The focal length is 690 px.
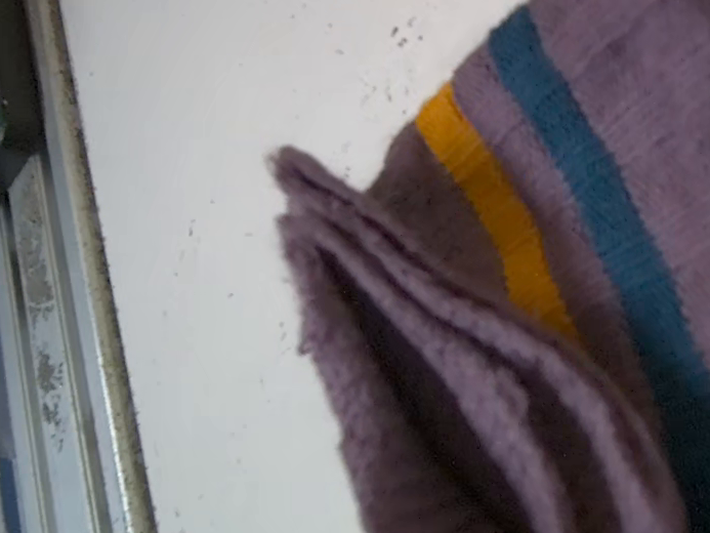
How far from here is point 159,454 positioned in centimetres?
20.1

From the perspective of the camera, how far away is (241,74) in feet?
0.584

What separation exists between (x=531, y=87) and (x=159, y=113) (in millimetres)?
134

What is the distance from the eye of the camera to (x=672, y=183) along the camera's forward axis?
0.079 metres

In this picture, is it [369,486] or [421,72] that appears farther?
[421,72]

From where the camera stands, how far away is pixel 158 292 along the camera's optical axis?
0.204 metres

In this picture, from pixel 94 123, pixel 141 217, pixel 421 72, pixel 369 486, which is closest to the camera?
pixel 369 486

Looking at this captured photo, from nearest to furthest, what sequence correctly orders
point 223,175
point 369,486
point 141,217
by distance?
point 369,486
point 223,175
point 141,217

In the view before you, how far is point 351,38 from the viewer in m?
0.147

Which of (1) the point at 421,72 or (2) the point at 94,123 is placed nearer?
(1) the point at 421,72

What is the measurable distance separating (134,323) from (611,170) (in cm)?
15.7

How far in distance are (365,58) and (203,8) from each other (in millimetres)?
67

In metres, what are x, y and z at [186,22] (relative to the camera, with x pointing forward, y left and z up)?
(0.199, 0.040, 0.060)

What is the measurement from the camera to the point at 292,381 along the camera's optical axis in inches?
6.26

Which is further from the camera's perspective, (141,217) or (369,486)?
(141,217)

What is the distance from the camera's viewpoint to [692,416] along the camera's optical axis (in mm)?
78

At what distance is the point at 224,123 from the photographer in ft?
0.599

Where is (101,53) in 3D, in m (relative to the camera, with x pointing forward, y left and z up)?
(0.237, 0.070, 0.060)

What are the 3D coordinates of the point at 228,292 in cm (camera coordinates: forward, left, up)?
(17.9, 2.6, -0.5)

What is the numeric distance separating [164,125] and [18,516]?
0.399ft

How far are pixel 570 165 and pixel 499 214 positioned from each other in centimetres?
1.4

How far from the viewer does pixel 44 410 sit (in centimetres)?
24.4

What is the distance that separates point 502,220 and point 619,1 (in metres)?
0.034
